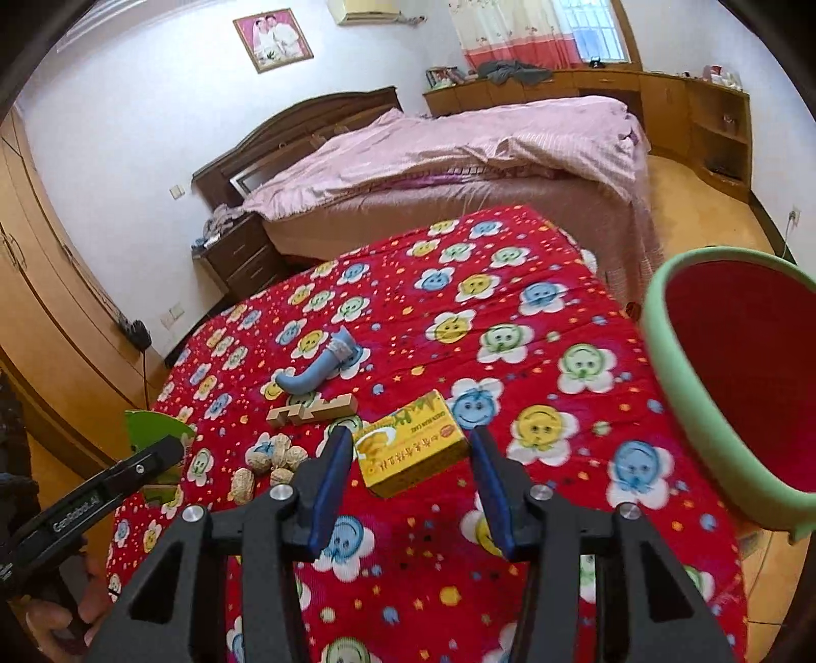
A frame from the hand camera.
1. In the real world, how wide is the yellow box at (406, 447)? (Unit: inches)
Somewhere near 1.5 inches.
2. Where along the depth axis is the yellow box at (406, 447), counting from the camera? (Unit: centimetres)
The depth is 10.9 centimetres.
